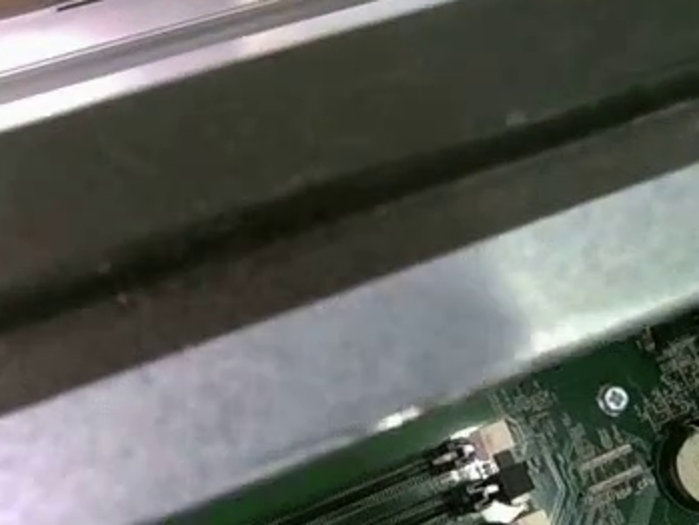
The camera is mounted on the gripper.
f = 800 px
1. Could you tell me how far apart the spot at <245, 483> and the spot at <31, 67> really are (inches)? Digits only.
8.6
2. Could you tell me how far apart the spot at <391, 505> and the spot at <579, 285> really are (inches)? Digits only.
5.8
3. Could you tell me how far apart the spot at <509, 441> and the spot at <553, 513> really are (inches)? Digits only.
1.1
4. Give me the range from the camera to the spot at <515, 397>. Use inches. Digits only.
7.7
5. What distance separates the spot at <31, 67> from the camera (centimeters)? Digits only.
22.5
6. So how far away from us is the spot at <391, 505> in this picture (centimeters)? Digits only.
17.7
